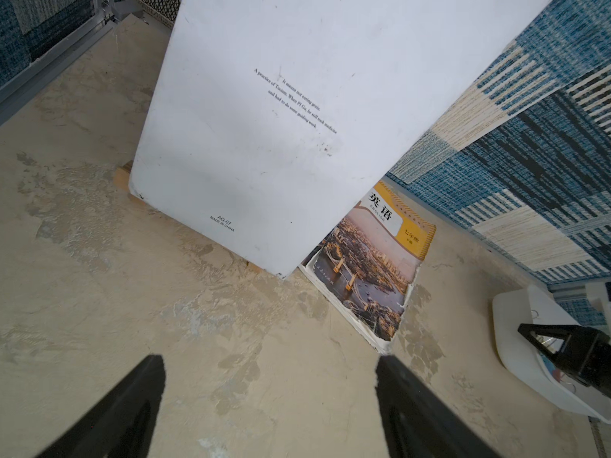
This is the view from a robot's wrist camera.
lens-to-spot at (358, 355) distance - 14.3 in
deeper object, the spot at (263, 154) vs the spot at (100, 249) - the spot at (100, 249)
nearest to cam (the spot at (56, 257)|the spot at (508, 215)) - the spot at (56, 257)
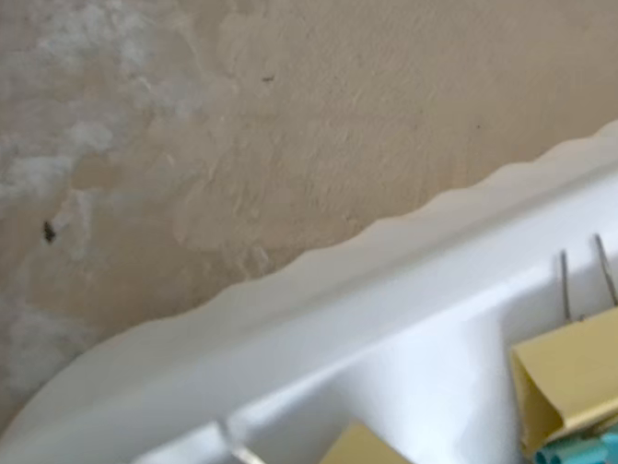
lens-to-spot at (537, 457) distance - 5.5 in
